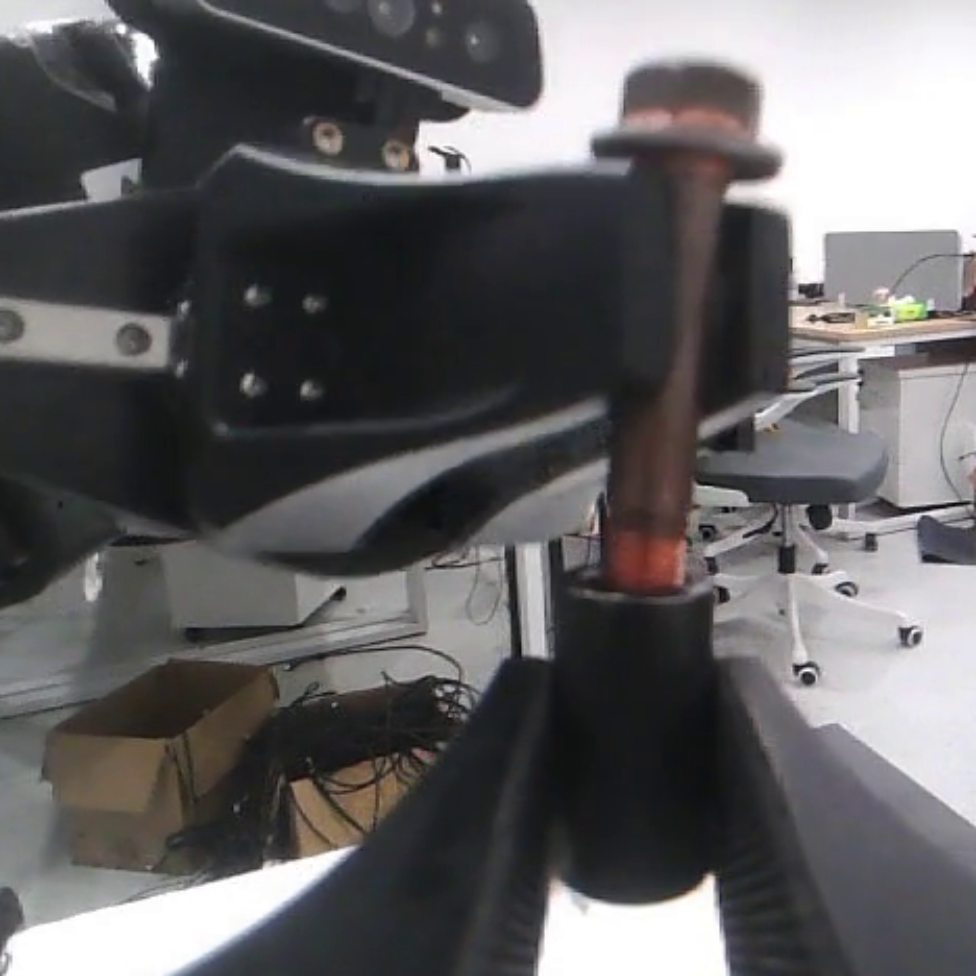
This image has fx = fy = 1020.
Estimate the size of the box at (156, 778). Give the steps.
Real size ≈ 41.1 cm
Edge pixels: (149, 871), (165, 663)
Apparent size = √((165 - 149)² + (871 - 663)²) = 209 px
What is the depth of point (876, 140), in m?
4.495
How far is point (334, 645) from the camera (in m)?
2.721
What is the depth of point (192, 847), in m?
1.793
